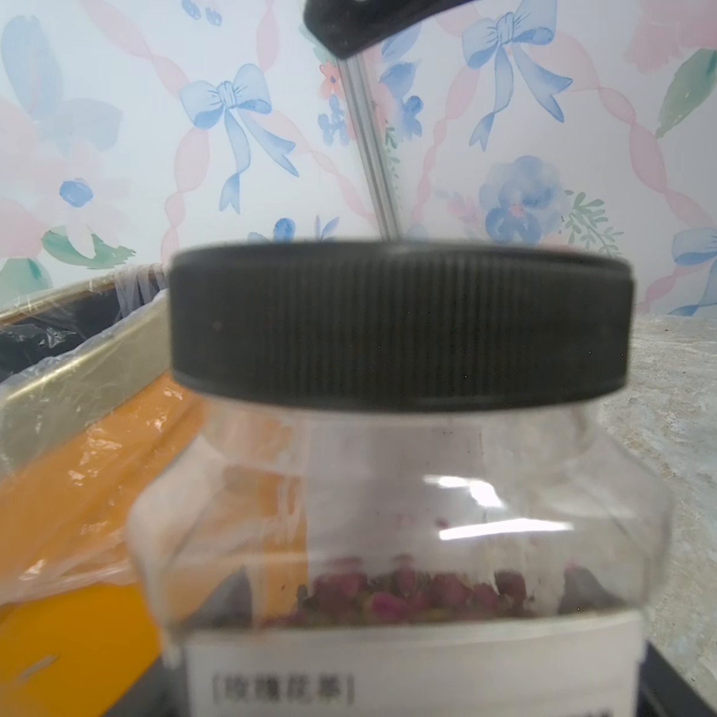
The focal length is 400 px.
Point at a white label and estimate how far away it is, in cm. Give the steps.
Location: (558, 665)
Endpoints: (186, 664), (639, 664)
Apparent size = 639 - 186 = 453 px
Actual size ~ 6.2 cm
Distance from the camera = focal length * actual size / apparent size = 400 * 6.2 / 453 = 5.5 cm
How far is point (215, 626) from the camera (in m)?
0.055
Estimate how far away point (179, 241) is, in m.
0.548
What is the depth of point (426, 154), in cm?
72.6
